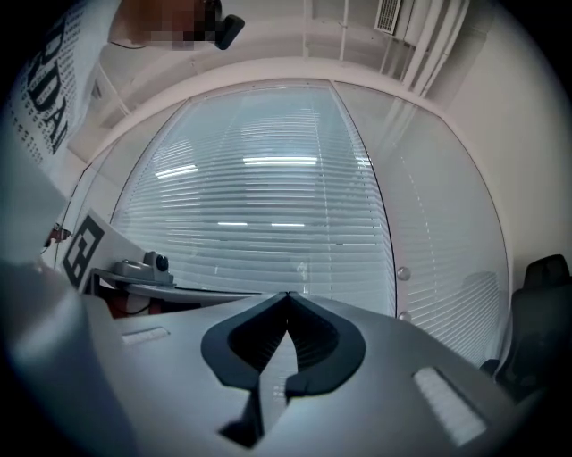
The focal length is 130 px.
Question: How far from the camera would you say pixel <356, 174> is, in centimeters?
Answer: 38.3

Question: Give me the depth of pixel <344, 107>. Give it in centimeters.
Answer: 51.8

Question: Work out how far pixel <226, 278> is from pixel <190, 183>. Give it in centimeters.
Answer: 35.3

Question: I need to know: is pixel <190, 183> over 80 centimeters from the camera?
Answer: No

